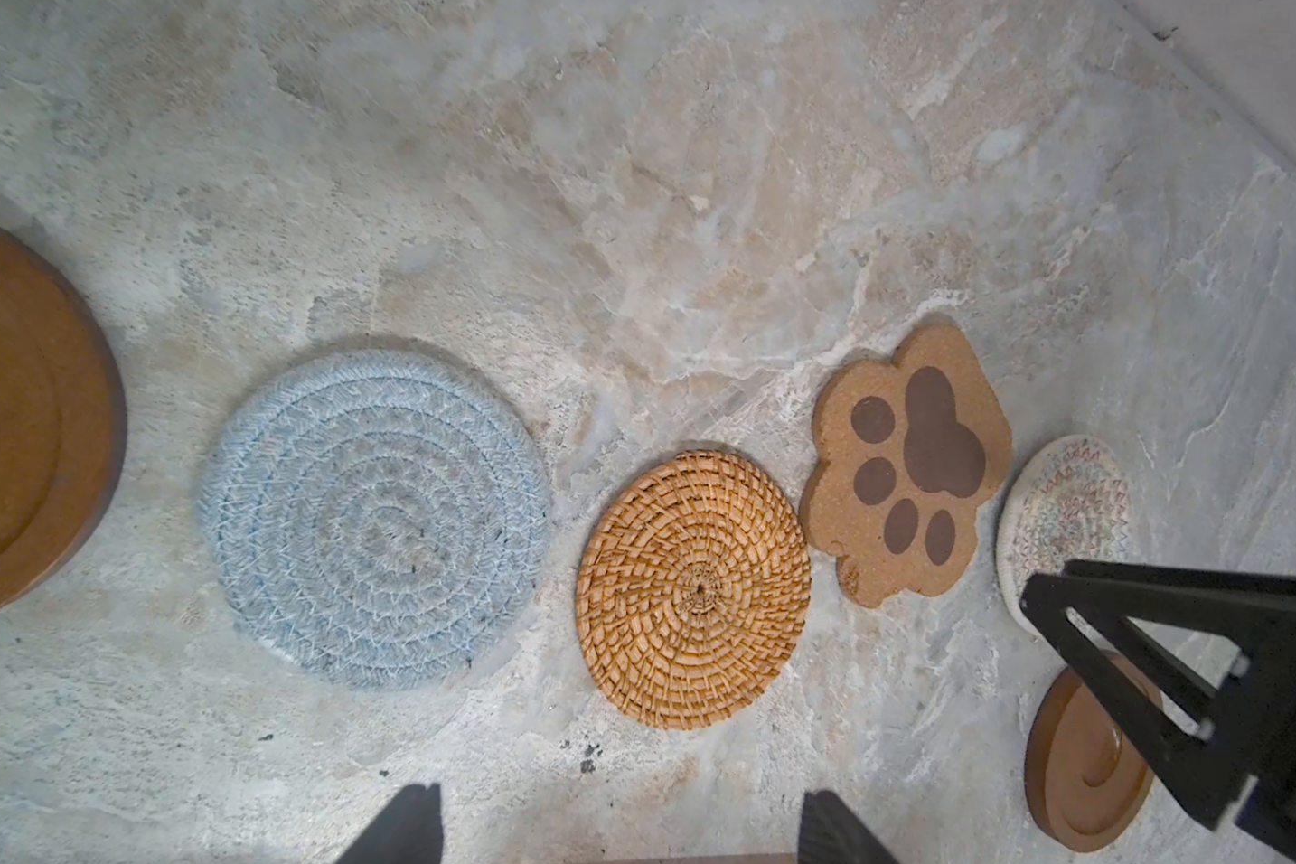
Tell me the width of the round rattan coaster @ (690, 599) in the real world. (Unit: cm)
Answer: 10.4 centimeters wide.
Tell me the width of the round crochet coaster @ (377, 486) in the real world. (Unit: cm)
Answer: 10.5 centimeters wide.
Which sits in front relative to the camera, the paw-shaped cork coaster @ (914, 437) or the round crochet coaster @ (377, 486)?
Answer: The round crochet coaster is nearer the lens.
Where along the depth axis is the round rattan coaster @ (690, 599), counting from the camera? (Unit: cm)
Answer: Close to 24.4 centimeters.
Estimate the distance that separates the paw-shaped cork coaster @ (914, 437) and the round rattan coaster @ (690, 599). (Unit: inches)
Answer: They're about 5.0 inches apart.
